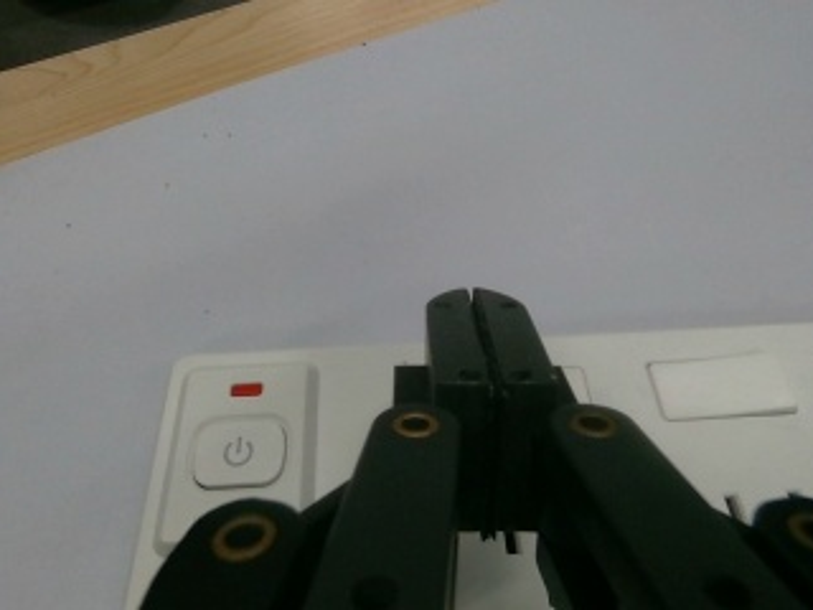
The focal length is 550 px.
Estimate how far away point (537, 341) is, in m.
0.088
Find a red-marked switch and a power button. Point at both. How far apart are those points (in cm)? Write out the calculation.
Red-marked switch: at (245, 390), depth ≈ 11.6 cm
Power button: at (240, 446), depth ≈ 10.9 cm
Gap in the image plane ≈ 1.0 cm
Depth gap = 11.6 − 10.9 = 0.7 cm
Straight-line distance = √(gap in the image plane² + depth gap²) = √(1.0² + 0.7²) = 1.2 cm
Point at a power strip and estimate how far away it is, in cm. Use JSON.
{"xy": [783, 410], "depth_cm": 11.7}
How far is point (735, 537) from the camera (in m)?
0.053
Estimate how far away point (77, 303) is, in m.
0.161
